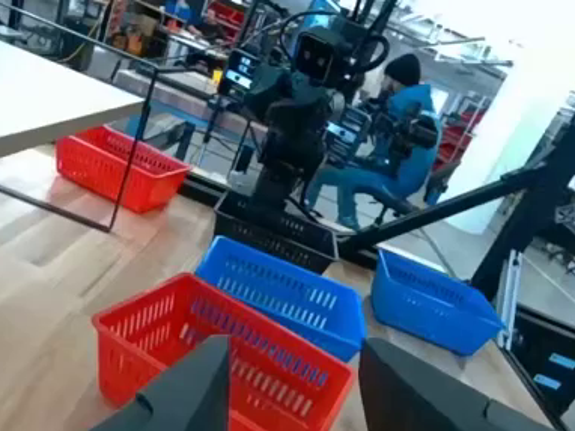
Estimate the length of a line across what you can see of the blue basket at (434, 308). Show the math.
Real size: about 15.9 cm
Edge pixels: (373, 282), (495, 333)
Apparent size = sqrt((495 - 373)^2 + (333 - 282)^2) = 132 px
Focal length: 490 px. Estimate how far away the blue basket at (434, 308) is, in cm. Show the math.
Distance from the camera = focal length * real size / apparent size = 490 * 15.9 / 132 = 59.0 cm
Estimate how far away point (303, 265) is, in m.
0.638
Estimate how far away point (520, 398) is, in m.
0.560
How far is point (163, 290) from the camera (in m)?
0.359
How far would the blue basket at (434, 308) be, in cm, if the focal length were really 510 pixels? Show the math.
Distance from the camera = focal length * real size / apparent size = 510 * 15.9 / 132 = 61.4 cm
